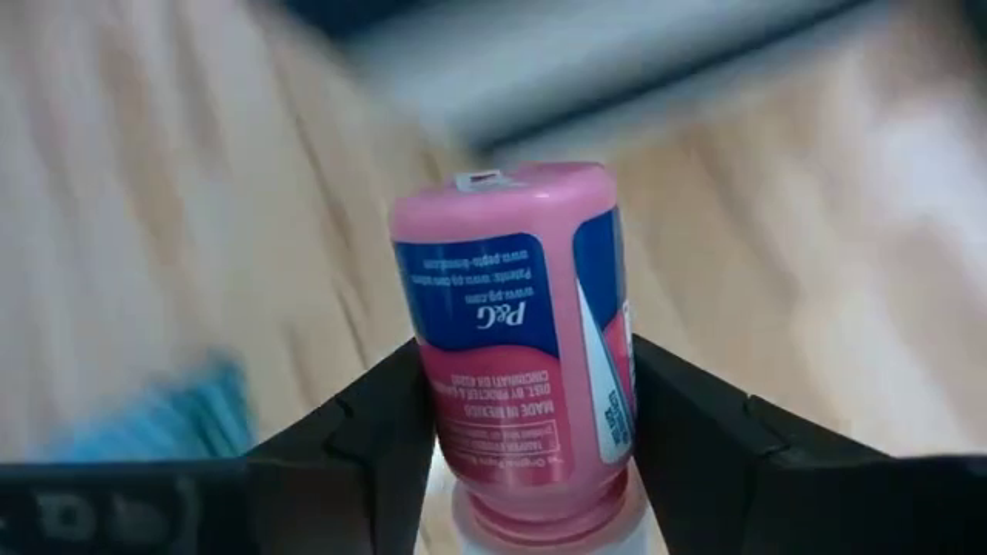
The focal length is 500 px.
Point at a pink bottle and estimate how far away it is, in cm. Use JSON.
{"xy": [517, 346], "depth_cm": 7.4}
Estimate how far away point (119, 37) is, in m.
0.375
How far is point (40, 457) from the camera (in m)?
0.331
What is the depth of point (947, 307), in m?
0.229
